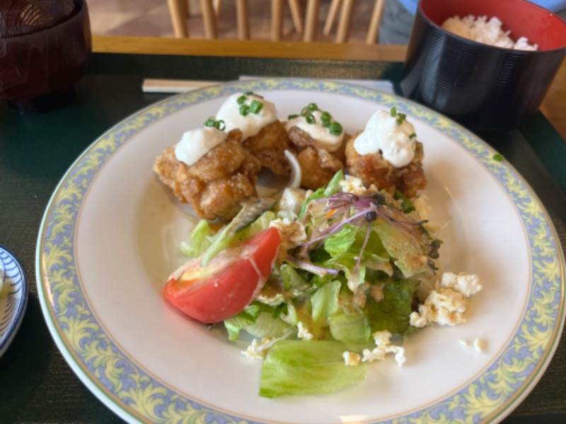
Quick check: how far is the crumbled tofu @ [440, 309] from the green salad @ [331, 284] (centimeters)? 5.1 cm.
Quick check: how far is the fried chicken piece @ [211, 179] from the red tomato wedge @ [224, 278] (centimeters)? 7.2 cm.
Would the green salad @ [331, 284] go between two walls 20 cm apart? Yes.
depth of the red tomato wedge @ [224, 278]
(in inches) 11.7 in.
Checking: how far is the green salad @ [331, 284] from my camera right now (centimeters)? 30.6 cm.
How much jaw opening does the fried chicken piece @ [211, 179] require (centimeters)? 5.1 cm.
